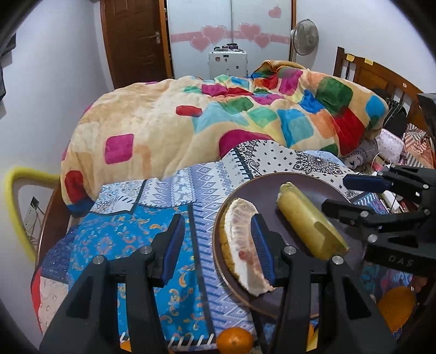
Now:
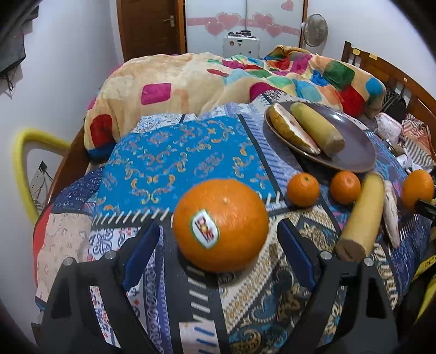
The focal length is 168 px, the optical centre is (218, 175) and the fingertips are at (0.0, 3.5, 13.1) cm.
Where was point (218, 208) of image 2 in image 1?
out of view
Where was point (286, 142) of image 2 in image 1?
[232, 280]
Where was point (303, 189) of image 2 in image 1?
[232, 349]
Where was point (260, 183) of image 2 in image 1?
[194, 324]
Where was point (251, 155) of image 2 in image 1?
[190, 288]
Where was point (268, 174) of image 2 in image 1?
[204, 314]
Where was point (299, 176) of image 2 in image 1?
[229, 334]
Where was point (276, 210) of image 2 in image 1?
[204, 351]
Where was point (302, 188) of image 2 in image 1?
[230, 348]
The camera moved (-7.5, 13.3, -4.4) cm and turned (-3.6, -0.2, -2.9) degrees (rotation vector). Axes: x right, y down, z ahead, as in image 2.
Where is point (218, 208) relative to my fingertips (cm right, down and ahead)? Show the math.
Same point in image 1: out of view, so can't triangulate
Depth by eye ≈ 9.3 cm
Right of the camera = (x - centre x) * depth / focal length = (218 - 218) * 9.3 / 168 = 0.0 cm
Down from the camera = (y - centre y) * depth / focal length = (208 - 175) * 9.3 / 168 = 1.8 cm
From the fingertips = (right, down, depth) - fingertips = (0.0, 1.8, 9.3) - (0.0, 3.5, 13.1) = (0.0, -1.7, -3.8) cm
Is that point where the fingertips would close? no
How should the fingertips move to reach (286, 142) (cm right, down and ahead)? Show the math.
Same point in image 1: (232, 280)
Lens distortion: too large to triangulate
Depth by eye ≈ 18.2 cm
Right of the camera ≈ 8.0 cm
Down from the camera ≈ -3.9 cm
From the fingertips = (right, down, depth) - fingertips = (8.0, -3.9, 18.2) - (0.0, 3.5, 13.1) = (8.0, -7.4, 5.1) cm
Is that point where the fingertips would close? no
